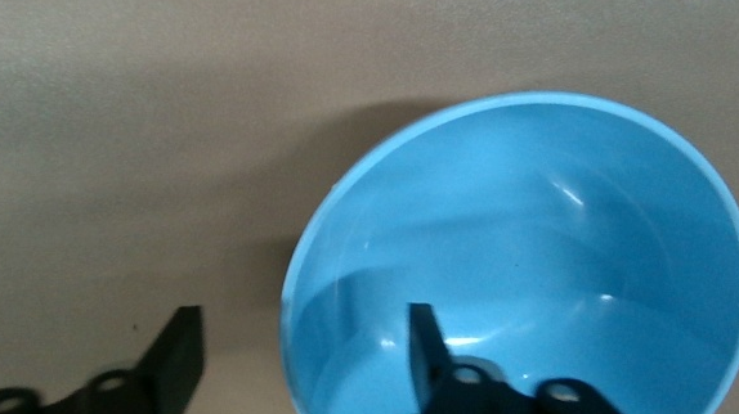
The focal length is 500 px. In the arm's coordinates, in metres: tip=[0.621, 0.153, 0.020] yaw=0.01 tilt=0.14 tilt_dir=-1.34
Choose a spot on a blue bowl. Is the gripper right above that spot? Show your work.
Blue bowl: pixel (528, 248)
Where the gripper would land: (306, 326)
Offset right in the picture ≈ 0.081 m
Offset up in the picture ≈ 0.016 m
Picture right, in the arm's axes = (cos(yaw), sin(yaw)) = (cos(0.01), sin(0.01)) = (1.000, 0.010)
Picture up, in the arm's axes = (-sin(yaw), cos(yaw)) = (-0.010, 1.000)
Move = offset right × picture right + offset up × picture up = 0.081 × (1.000, 0.010) + 0.016 × (-0.010, 1.000) = (0.081, 0.017) m
Target = tip + move = (0.621, 0.153) + (0.081, 0.017) = (0.702, 0.170) m
Length of the move = √(0.081² + 0.017²) = 0.083 m
Lined up (within 0.02 m)? 0.083 ≥ 0.02, so no
